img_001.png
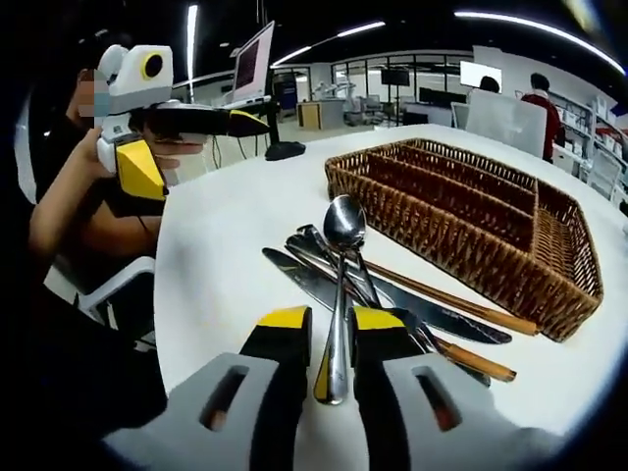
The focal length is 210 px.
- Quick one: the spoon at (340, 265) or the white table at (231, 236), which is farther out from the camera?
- the white table
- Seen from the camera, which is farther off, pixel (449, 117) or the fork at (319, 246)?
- pixel (449, 117)
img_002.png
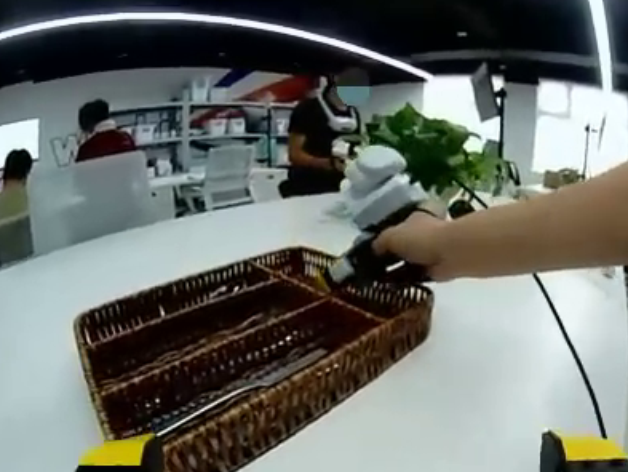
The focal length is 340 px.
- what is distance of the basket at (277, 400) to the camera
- 8.3 inches
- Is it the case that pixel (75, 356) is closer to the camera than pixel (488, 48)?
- yes
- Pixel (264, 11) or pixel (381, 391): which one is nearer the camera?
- pixel (381, 391)
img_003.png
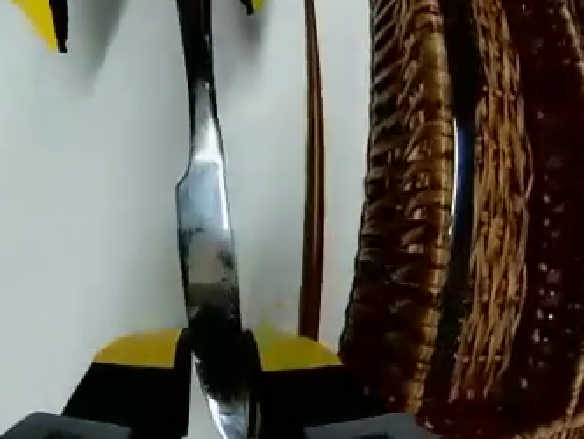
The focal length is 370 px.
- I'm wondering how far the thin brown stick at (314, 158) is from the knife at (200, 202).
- 1.8 inches
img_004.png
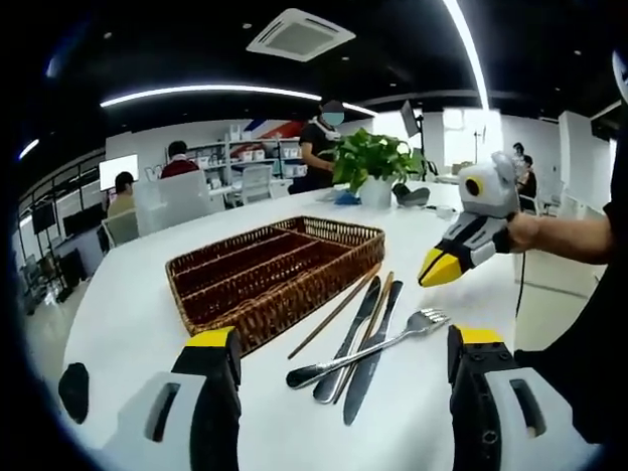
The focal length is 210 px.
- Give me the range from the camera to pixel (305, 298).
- 9.8 inches
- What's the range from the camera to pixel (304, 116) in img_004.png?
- 191.0 inches
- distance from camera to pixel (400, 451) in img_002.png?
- 8.0 inches
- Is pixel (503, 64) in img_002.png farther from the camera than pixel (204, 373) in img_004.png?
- yes
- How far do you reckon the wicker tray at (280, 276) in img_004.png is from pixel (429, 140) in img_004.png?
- 215.7 inches
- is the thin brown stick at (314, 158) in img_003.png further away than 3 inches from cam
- yes
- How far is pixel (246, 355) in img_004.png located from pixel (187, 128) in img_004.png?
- 193.7 inches
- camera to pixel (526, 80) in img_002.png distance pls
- 160.6 inches
